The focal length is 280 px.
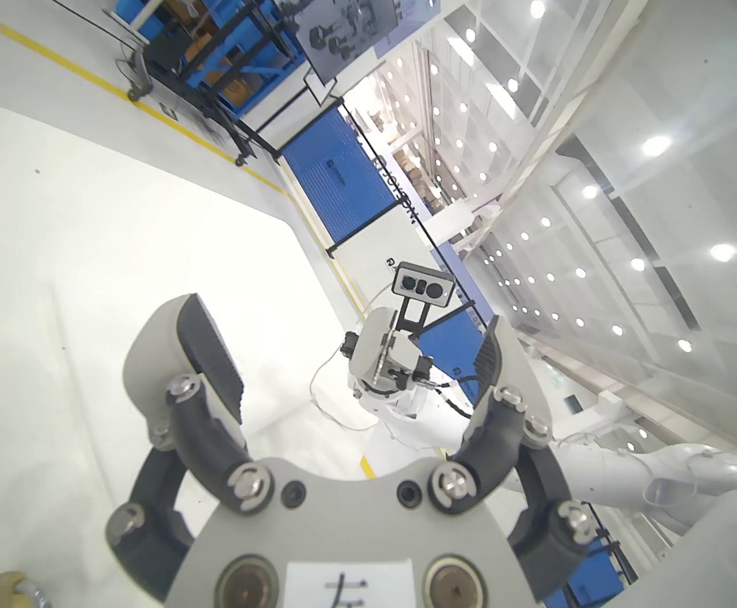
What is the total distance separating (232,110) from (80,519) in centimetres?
349.9

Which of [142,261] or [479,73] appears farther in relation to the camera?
[479,73]

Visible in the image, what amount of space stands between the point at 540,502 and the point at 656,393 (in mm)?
6662

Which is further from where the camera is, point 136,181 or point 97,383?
point 136,181

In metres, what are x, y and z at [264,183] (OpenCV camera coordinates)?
(-0.965, -1.256, 2.828)

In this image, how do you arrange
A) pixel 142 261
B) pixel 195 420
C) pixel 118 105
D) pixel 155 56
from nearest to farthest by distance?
pixel 195 420, pixel 142 261, pixel 118 105, pixel 155 56

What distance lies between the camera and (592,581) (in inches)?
90.81

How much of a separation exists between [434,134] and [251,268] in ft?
22.316

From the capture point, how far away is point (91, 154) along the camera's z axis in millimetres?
313

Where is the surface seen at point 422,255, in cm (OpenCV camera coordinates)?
(74.2, -55.2, 311.0)

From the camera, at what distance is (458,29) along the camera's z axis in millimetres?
4040

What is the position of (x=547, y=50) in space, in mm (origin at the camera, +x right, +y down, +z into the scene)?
(2418, -3221, 3175)

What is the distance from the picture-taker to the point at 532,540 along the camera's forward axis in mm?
62

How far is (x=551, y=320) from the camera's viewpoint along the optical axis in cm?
621.9

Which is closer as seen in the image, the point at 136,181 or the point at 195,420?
the point at 195,420

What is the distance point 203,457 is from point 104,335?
26.2 centimetres

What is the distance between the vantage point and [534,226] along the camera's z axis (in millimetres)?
5363

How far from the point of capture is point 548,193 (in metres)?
4.663

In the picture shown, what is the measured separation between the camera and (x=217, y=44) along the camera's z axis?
1.876 meters

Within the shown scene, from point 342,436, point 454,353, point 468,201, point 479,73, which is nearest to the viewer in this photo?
point 342,436

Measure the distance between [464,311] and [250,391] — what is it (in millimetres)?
3015

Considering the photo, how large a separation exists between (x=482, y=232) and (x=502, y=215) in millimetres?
536

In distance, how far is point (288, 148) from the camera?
3589 mm
